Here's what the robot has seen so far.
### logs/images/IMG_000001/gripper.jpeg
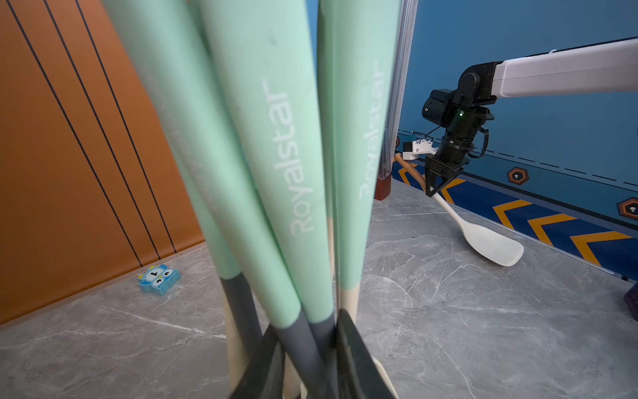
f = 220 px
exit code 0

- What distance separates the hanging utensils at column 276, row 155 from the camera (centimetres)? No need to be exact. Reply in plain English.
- Along the camera's viewing axis, the hanging utensils at column 276, row 155 are 5 centimetres out.
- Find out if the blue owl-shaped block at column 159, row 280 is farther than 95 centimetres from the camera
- no
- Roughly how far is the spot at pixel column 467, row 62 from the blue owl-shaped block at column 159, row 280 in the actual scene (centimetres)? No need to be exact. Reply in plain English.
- Between the spot at pixel column 467, row 62 and the blue owl-shaped block at column 159, row 280, the distance is 92 centimetres.
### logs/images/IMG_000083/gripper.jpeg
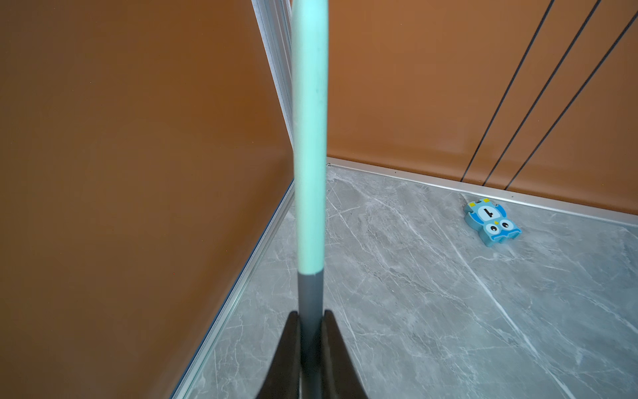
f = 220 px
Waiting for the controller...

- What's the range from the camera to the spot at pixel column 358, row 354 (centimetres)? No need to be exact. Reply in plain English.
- Along the camera's viewing axis, the spot at pixel column 358, row 354 is 30 centimetres out.
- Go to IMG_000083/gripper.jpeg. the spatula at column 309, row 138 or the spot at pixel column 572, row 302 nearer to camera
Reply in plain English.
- Comparing the spatula at column 309, row 138 with the spot at pixel column 572, row 302, the nearer to the camera is the spatula at column 309, row 138.
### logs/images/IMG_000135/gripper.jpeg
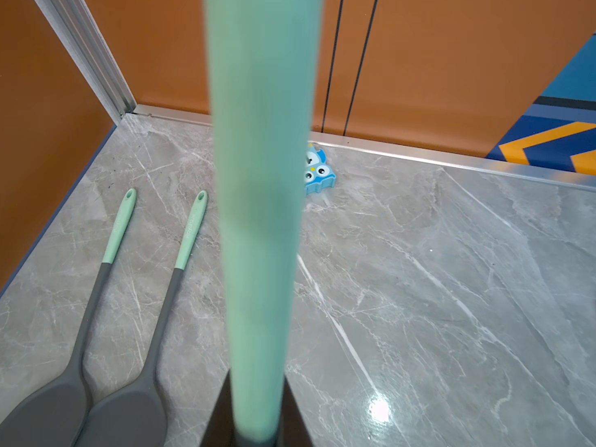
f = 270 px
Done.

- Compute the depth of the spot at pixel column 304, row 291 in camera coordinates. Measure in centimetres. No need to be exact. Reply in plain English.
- The camera's distance to the spot at pixel column 304, row 291 comes out to 32 centimetres.
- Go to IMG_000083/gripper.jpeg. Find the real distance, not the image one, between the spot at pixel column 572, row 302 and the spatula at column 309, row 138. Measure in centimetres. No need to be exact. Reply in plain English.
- The spot at pixel column 572, row 302 and the spatula at column 309, row 138 are 43 centimetres apart.
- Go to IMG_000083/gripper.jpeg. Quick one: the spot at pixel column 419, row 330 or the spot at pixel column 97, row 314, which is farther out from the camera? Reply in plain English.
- Between the spot at pixel column 97, row 314 and the spot at pixel column 419, row 330, the one lying at greater depth is the spot at pixel column 419, row 330.
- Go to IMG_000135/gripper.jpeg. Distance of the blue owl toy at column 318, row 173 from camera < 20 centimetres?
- no
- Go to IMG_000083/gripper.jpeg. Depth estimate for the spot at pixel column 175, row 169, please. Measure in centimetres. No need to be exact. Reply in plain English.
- The spot at pixel column 175, row 169 has a depth from the camera of 27 centimetres.
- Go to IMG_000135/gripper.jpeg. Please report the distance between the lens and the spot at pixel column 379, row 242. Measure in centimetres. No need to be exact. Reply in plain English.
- From the look of it, the spot at pixel column 379, row 242 is 35 centimetres from the camera.
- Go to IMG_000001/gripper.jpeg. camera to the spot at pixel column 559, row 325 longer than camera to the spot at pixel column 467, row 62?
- no
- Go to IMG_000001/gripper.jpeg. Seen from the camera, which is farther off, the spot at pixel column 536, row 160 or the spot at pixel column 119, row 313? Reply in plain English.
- Between the spot at pixel column 536, row 160 and the spot at pixel column 119, row 313, the greater distance from the camera belongs to the spot at pixel column 536, row 160.
